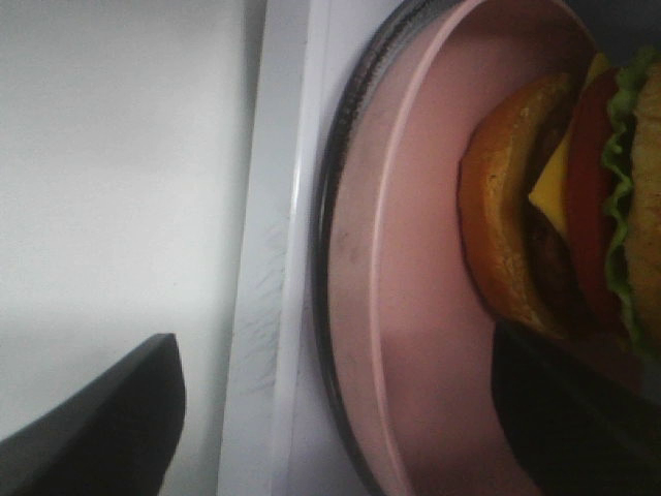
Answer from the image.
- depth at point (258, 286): 0.17 meters
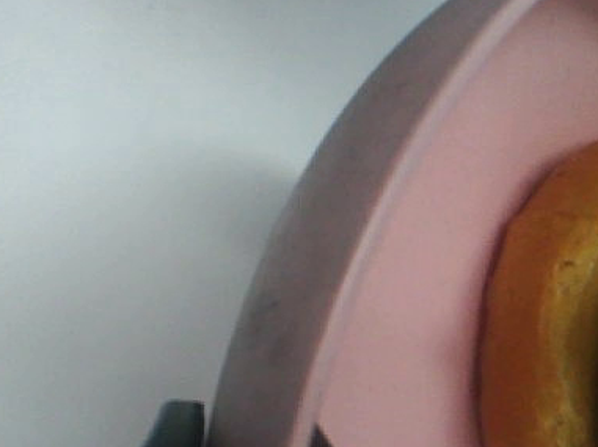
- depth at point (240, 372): 0.10 meters
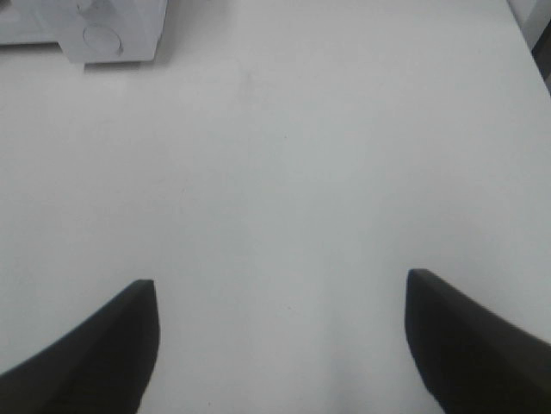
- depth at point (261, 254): 0.36 meters
